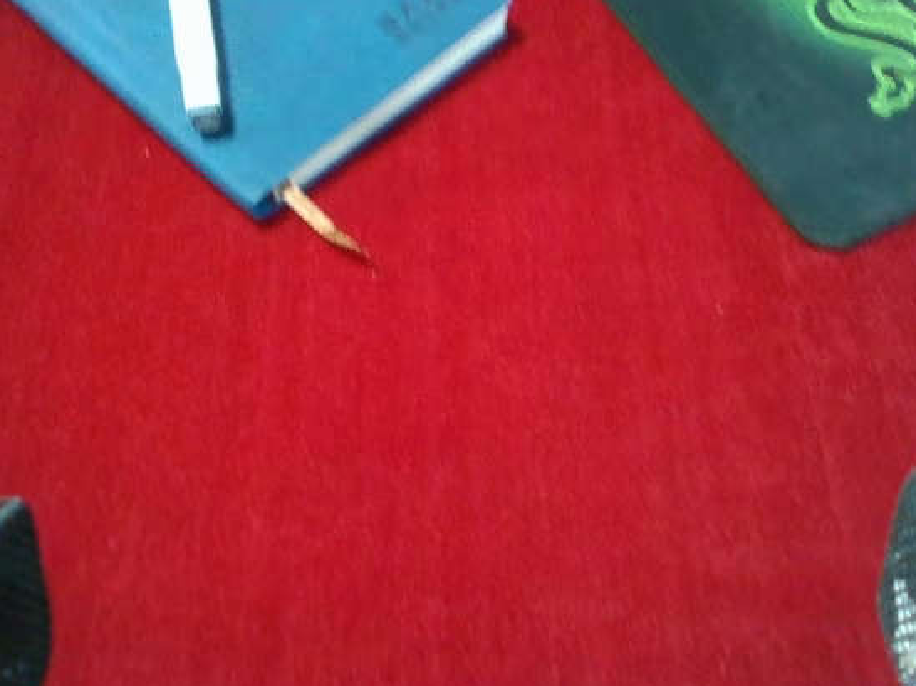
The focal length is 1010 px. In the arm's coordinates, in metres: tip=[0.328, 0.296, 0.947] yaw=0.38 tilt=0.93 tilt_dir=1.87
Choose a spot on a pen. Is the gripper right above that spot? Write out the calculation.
Pen: at (192, 20)
Going straight down, the gripper lands: below the image
Gap right in the image ~ -0.078 m
Gap up in the image ~ 0.282 m
Image right, in the arm's axes = (cos(yaw), sin(yaw)) = (cos(0.38), sin(0.38)) = (0.929, 0.371)
Image up, in the arm's axes = (-sin(yaw), cos(yaw)) = (-0.371, 0.929)
Move = gap right * image right + gap up * image up = -0.078 * (0.929, 0.371) + 0.282 * (-0.371, 0.929) = (-0.177, 0.233) m
Target = tip + move = (0.328, 0.296) + (-0.177, 0.233) = (0.151, 0.529) m
Length of the move = sqrt((-0.177)**2 + 0.233**2) = 0.293 m
Lined up (within 0.02 m)? 0.293 >= 0.02, so no
